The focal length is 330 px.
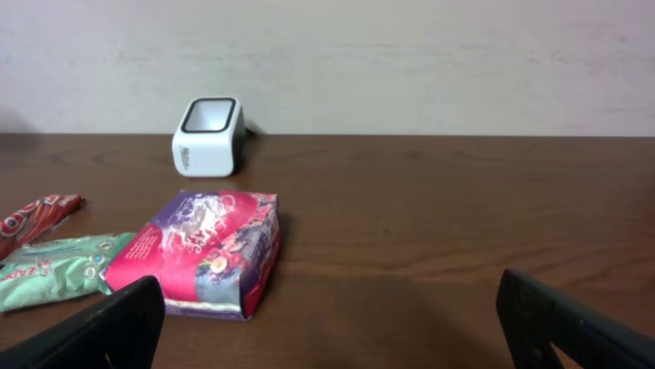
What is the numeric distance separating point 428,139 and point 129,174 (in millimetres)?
491

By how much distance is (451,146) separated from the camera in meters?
0.553

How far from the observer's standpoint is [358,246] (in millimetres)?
354

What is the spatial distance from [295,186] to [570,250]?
0.325 meters

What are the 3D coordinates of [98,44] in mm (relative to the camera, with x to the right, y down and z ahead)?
(-390, -239, 569)

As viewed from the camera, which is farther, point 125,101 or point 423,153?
point 125,101

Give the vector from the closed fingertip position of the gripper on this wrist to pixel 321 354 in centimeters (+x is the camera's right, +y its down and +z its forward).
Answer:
(-0.2, 9.6, 15.9)

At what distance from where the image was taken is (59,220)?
407mm

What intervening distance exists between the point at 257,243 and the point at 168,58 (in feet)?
1.447

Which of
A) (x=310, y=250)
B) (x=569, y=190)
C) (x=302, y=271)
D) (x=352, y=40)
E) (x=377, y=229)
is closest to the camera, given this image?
(x=302, y=271)

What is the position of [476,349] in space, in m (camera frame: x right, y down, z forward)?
(0.116, 0.126, 0.251)

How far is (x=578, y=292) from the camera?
0.952 feet

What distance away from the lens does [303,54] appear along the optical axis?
0.543 meters

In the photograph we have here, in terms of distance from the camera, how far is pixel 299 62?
551 millimetres

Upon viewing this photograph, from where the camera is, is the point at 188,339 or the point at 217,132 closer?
the point at 188,339

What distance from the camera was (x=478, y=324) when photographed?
0.269 metres

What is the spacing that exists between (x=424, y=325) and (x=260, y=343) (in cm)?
13.3

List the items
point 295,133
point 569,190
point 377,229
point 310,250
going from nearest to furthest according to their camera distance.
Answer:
point 310,250 → point 377,229 → point 569,190 → point 295,133

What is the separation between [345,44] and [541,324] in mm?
519

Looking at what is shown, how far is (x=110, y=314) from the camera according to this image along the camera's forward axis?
0.074 m

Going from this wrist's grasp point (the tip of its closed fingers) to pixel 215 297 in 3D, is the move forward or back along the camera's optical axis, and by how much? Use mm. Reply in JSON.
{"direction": "forward", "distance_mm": 163}

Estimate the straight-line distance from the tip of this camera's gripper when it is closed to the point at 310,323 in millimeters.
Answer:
200

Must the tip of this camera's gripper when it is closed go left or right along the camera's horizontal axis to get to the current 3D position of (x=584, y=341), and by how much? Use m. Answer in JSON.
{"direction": "right", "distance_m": 0.051}

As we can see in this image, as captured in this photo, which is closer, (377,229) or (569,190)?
(377,229)

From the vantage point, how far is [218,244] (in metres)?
0.280

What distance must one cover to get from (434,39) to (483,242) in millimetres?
327

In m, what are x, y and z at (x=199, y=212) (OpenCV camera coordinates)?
(-0.119, 0.028, 0.313)
